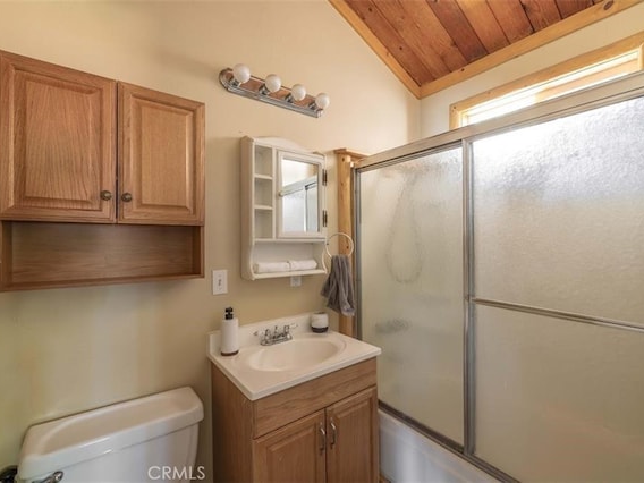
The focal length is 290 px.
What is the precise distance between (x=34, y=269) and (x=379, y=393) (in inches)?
72.2

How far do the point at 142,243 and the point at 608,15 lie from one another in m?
2.58

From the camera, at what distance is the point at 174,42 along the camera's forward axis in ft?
4.35

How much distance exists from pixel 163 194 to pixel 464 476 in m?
1.82

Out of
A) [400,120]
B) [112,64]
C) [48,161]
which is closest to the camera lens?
[48,161]

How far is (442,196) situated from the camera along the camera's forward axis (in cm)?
154

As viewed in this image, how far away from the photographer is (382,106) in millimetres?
2145

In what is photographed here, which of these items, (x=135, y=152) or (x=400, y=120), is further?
(x=400, y=120)

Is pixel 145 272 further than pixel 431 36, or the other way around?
pixel 431 36

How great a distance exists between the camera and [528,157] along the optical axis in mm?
1206

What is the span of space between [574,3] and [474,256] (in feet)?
5.12

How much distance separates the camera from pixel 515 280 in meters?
1.25

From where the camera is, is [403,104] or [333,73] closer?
[333,73]

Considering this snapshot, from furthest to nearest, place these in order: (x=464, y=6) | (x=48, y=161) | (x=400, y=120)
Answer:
(x=400, y=120), (x=464, y=6), (x=48, y=161)

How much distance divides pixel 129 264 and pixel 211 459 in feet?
3.20

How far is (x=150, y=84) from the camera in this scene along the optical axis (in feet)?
4.16

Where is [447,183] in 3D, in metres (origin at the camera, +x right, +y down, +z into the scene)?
(0.66, -0.30, 1.51)

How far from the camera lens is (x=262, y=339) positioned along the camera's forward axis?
1.51 metres

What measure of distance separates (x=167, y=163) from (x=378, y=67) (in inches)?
66.4

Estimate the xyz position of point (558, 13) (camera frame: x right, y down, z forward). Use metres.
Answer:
(1.36, -1.31, 1.64)

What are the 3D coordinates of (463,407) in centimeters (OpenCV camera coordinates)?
(70, 82, 142)

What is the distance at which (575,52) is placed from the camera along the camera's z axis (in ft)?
5.31

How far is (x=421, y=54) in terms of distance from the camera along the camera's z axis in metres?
2.12
